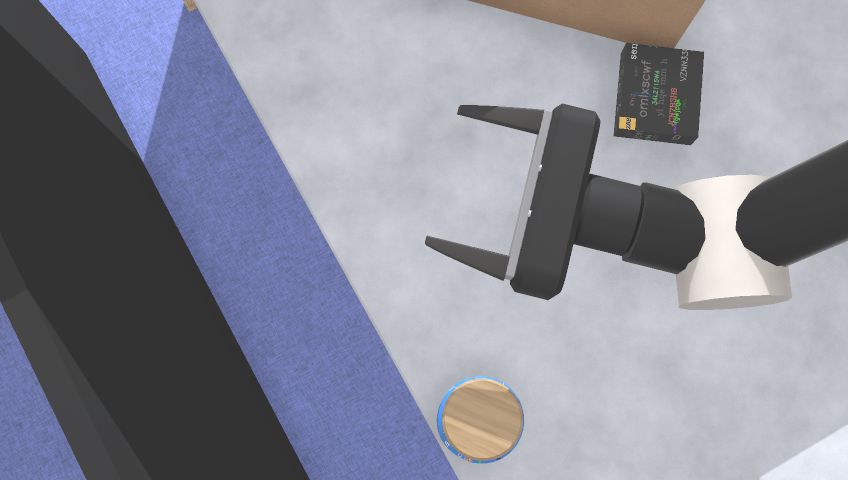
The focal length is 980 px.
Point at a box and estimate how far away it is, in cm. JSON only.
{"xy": [659, 94], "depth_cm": 86.4}
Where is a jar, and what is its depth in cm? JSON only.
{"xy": [480, 420], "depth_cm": 72.4}
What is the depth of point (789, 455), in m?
0.830
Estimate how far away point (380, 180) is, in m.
0.876
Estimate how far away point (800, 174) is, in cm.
64.6
